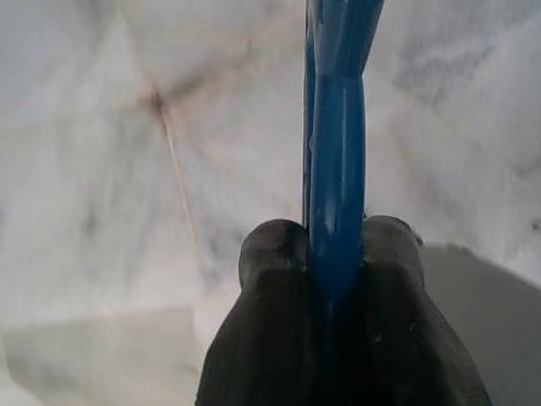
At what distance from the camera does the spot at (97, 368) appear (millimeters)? I'd say 727 mm.
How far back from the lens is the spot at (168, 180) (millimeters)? 660 mm.
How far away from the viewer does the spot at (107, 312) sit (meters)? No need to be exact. Depth: 0.71 m.
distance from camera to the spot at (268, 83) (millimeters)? Somewhere near 612 mm.
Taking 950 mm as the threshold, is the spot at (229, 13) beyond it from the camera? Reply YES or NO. NO
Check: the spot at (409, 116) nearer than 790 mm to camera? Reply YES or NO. YES
